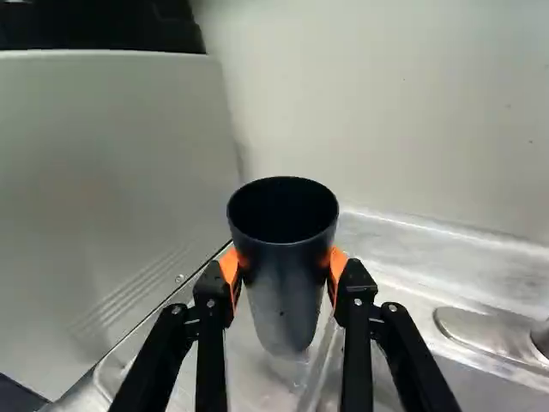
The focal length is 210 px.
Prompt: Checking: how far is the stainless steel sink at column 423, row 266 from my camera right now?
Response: Close to 0.341 m.

